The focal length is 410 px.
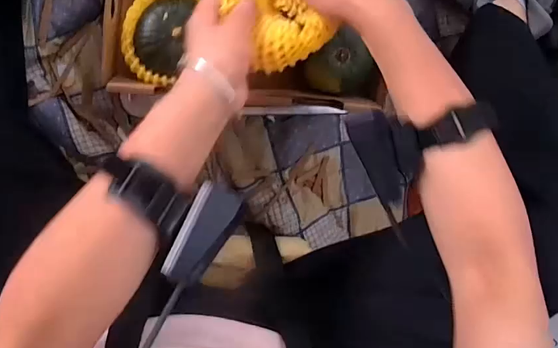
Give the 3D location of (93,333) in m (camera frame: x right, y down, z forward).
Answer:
(-0.121, 0.113, 0.242)

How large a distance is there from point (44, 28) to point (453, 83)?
0.466m

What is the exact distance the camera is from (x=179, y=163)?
0.275 m

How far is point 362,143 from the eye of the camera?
0.288 meters

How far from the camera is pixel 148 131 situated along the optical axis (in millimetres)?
273

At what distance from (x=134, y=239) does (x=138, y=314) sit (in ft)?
0.276

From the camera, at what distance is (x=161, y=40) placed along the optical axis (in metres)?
0.366

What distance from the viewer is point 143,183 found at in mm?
255

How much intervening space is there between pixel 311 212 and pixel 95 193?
0.401 meters

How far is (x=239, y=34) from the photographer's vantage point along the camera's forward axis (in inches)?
12.25

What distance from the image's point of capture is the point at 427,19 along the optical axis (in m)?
0.571

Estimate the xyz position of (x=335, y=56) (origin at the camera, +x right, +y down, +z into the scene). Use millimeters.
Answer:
(63, -121, 412)

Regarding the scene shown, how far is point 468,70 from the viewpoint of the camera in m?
0.519

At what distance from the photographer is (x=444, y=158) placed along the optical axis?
26.9cm

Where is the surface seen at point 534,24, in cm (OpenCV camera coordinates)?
(36.2, -18.7, 44.5)
